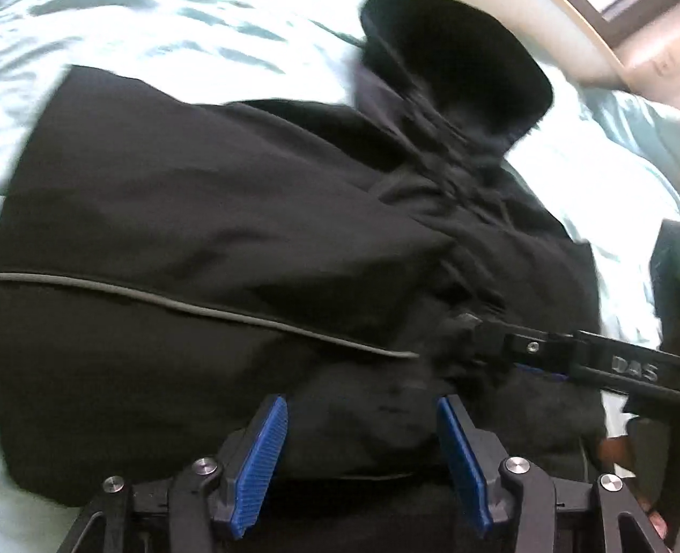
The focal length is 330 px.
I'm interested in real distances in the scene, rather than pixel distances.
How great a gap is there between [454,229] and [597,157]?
57.3 cm

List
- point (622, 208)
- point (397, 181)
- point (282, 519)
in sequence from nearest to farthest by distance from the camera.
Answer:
point (282, 519) → point (397, 181) → point (622, 208)

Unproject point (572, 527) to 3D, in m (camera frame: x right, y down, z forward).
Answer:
(0.059, 0.063, 0.050)

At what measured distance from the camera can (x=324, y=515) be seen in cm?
15.9

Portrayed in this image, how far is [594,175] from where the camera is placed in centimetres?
50.4

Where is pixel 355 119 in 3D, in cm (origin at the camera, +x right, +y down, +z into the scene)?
(1.1, -13.4, 26.0)

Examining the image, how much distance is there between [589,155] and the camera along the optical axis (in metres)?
0.53

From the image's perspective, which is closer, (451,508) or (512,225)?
(451,508)

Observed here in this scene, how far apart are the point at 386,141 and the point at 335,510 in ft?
0.92

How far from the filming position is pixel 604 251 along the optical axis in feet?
1.40

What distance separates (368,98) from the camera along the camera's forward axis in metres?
0.28

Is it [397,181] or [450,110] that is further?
[450,110]

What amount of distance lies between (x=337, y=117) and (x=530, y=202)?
24.9cm

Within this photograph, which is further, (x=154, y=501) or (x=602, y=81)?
(x=602, y=81)

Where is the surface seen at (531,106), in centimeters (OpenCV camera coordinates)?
(22.6, -21.6, 31.7)

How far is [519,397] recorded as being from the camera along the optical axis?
0.789 feet

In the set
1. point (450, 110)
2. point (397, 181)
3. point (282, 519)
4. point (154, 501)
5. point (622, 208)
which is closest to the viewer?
point (154, 501)

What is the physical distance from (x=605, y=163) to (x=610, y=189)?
82 mm

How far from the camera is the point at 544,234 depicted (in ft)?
1.13

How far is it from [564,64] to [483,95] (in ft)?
1.77

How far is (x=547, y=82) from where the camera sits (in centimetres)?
29.3

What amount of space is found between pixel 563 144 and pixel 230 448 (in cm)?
71.8

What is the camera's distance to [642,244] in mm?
431
